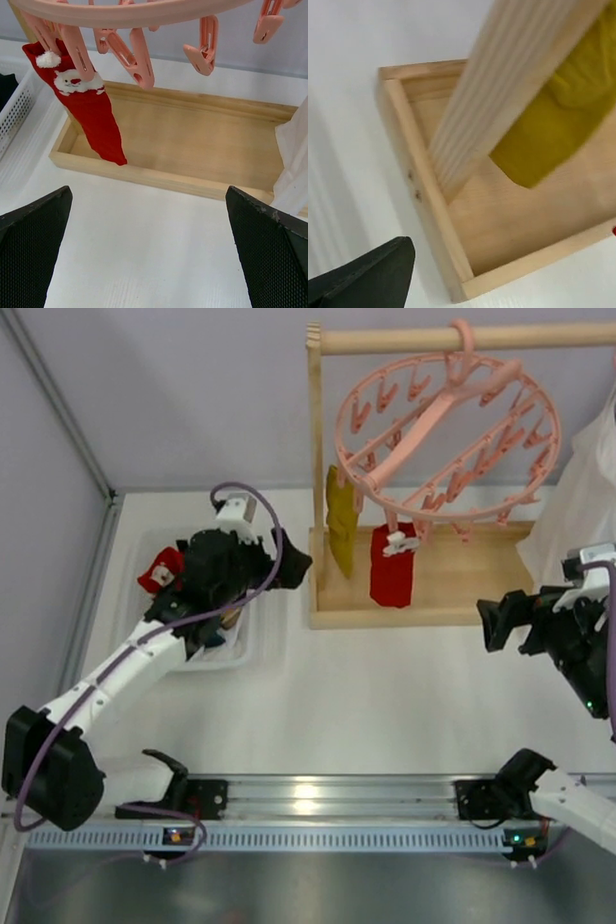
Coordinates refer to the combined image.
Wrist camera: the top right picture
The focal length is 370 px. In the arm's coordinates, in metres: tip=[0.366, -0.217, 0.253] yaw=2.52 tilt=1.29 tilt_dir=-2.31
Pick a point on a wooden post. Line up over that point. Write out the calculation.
Wooden post: at (509, 75)
Where the gripper would land: (424, 306)
Offset right in the image ≈ 0.000 m
Offset up in the image ≈ 0.097 m
Image right, in the arm's axes = (cos(yaw), sin(yaw)) = (cos(2.52), sin(2.52)) = (-0.813, 0.582)
Image up, in the arm's axes = (-sin(yaw), cos(yaw)) = (-0.582, -0.813)
Move = offset right × image right + offset up × image up = 0.000 × (-0.813, 0.582) + 0.097 × (-0.582, -0.813) = (-0.056, -0.079) m
New position = tip + move = (0.366, -0.217) + (-0.056, -0.079) = (0.310, -0.296) m
Length of the move = √((-0.056)² + (-0.079)²) = 0.097 m
Already lined up (within 0.02 m)? 0.097 ≥ 0.02, so no
